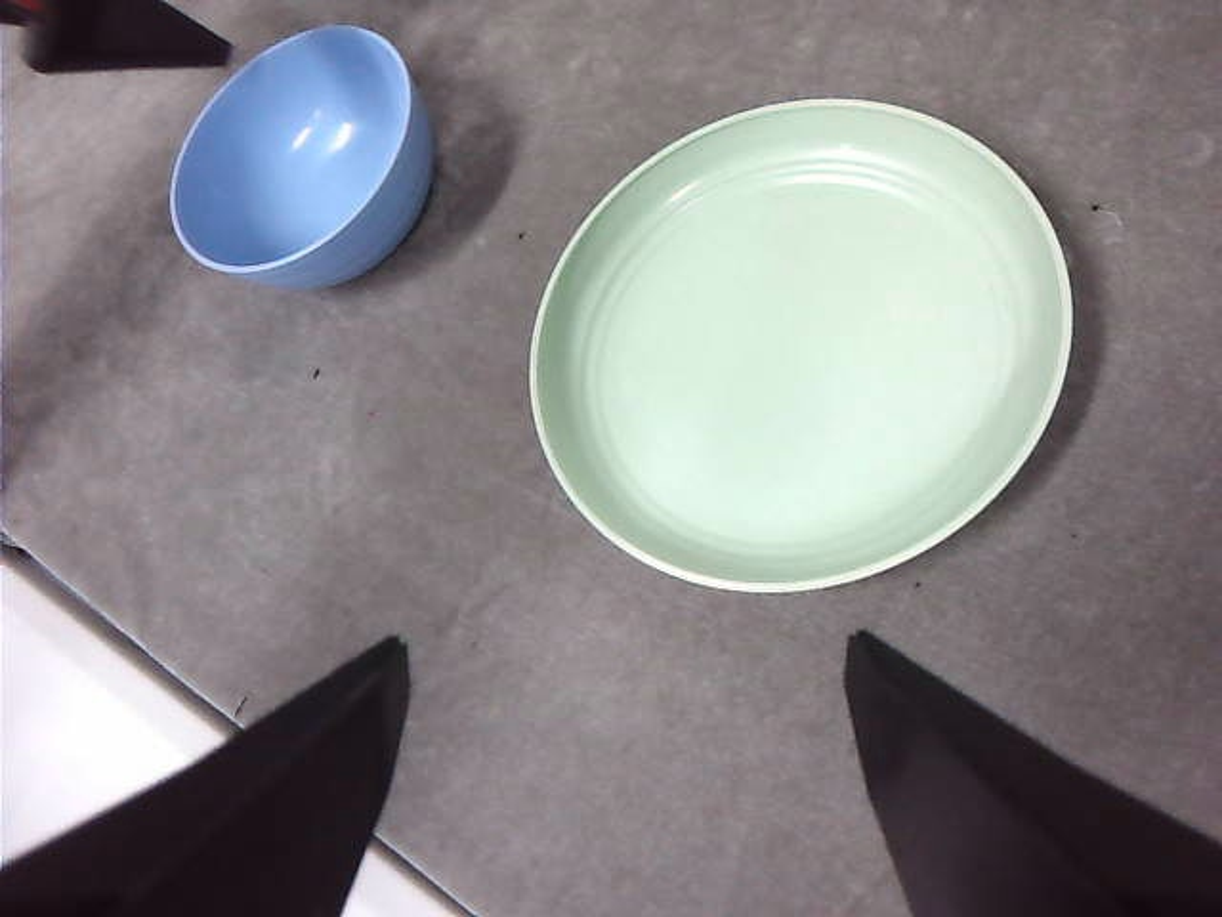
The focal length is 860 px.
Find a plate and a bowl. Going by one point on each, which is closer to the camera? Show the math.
Plate: pixel (804, 344), depth ≈ 34.4 cm
Bowl: pixel (296, 155), depth ≈ 46.1 cm
Comparison: 34.4 < 46.1
Closer: plate
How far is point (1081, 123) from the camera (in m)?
0.338
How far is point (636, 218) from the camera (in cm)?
37.5
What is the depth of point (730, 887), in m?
0.292
